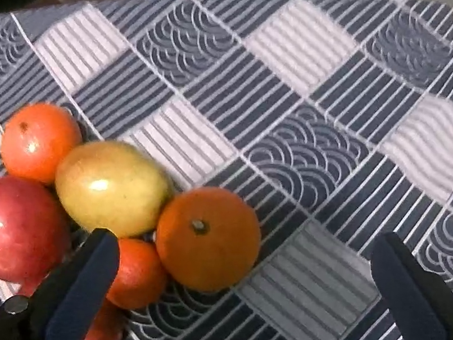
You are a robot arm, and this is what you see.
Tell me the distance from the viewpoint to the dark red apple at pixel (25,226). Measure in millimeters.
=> around 173 mm
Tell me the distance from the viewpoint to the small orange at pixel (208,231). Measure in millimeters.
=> around 186 mm
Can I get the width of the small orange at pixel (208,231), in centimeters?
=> around 6.2 cm
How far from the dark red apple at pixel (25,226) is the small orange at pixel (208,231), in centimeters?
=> around 11.2 cm
